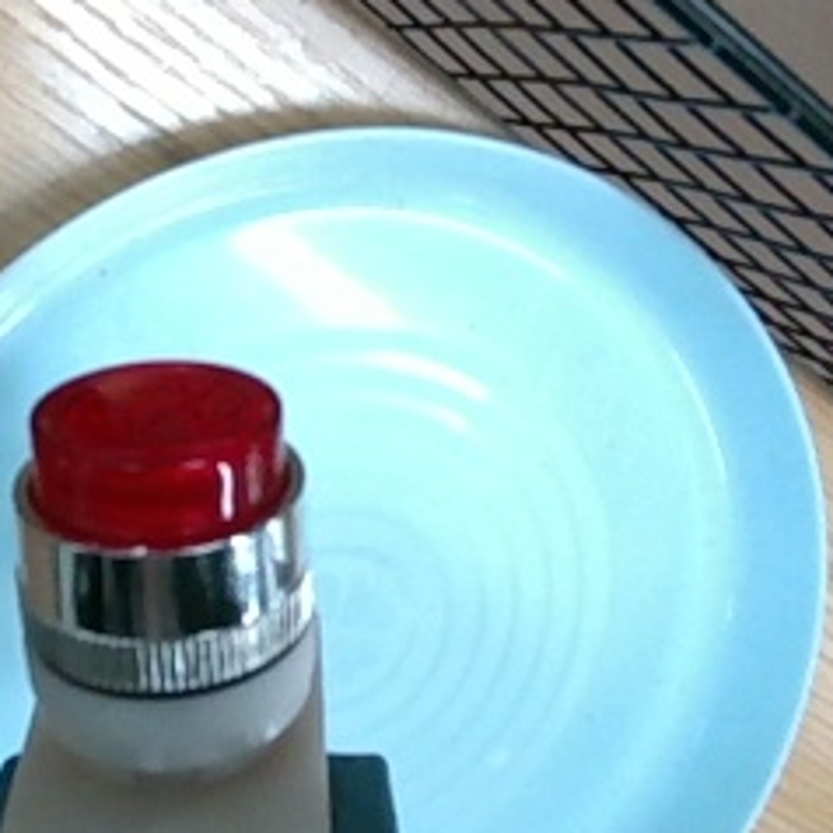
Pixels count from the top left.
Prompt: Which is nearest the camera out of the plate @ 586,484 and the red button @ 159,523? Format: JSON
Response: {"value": "red button"}

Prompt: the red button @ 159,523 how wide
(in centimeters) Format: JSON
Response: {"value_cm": 2.4}

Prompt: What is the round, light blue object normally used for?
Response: It is normally used for serving or holding food.

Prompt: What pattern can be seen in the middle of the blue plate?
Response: Faint concentric rings

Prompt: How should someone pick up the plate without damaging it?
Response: Grip it gently by the rim and keep it level, as it could chip or crack if dropped.

